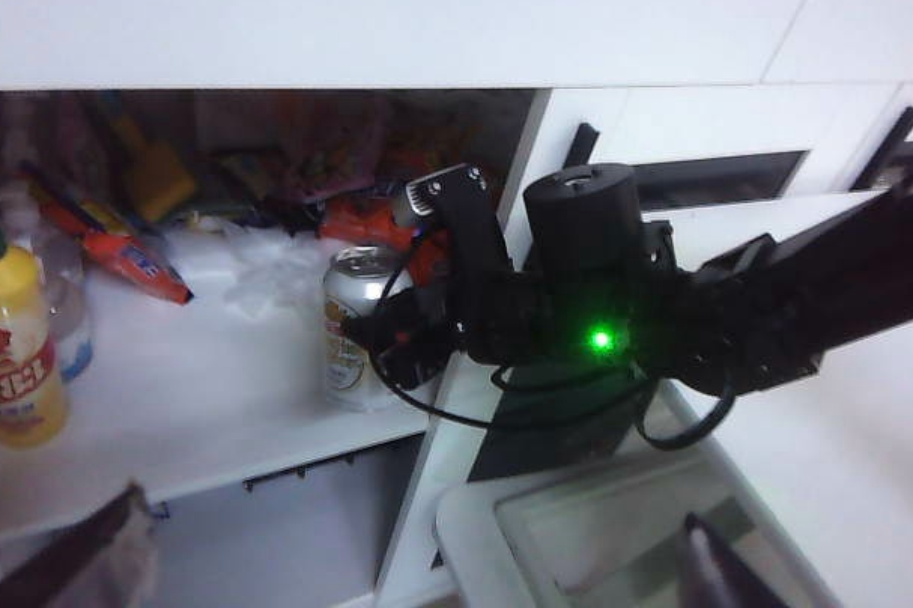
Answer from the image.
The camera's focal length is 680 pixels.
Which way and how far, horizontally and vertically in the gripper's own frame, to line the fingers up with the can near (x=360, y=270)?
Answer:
It's 7.6cm to the left and 17.6cm down.
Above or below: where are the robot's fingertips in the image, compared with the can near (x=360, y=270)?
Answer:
In the image, the robot's fingertips are below the can near (x=360, y=270).
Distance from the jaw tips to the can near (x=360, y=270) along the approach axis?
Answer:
Roughly 36.3cm ahead of the tips.
